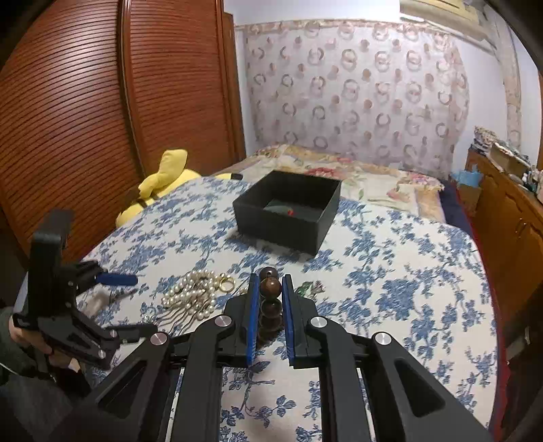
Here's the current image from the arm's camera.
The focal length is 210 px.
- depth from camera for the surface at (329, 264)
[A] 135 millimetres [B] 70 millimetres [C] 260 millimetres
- [C] 260 millimetres
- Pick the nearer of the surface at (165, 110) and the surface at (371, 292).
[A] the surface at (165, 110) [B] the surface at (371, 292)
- [B] the surface at (371, 292)
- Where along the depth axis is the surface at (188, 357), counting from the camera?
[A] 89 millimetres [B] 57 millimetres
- [B] 57 millimetres
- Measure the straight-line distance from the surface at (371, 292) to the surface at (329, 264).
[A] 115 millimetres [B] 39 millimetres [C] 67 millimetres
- [C] 67 millimetres
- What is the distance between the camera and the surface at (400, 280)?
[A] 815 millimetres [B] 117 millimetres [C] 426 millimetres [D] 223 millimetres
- [D] 223 millimetres
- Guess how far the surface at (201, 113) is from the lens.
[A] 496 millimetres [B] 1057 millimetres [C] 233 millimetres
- [B] 1057 millimetres
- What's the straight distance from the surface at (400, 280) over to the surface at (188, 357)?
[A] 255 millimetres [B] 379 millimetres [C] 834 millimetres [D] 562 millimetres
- [A] 255 millimetres
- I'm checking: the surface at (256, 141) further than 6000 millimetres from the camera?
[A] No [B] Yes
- [A] No
